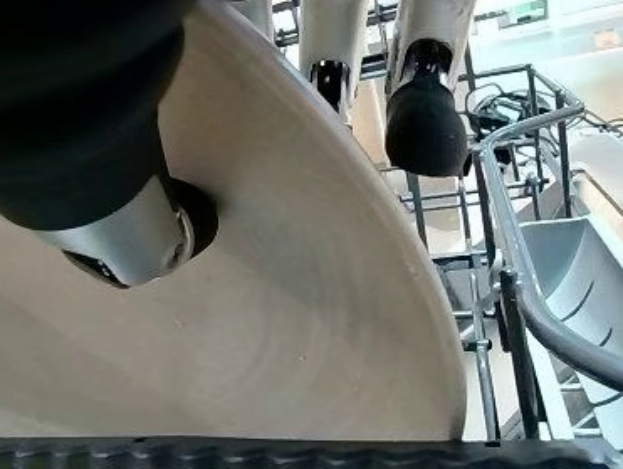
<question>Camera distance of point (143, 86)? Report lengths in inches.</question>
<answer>roughly 2.5 in</answer>
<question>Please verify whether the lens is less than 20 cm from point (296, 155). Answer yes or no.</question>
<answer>yes</answer>
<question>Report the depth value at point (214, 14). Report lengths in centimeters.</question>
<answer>roughly 9.0 cm</answer>
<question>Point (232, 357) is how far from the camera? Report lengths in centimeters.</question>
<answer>roughly 15.8 cm</answer>
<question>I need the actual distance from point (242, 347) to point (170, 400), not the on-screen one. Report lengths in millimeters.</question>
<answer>roughly 44 mm</answer>
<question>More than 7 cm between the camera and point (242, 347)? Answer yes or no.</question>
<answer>yes</answer>
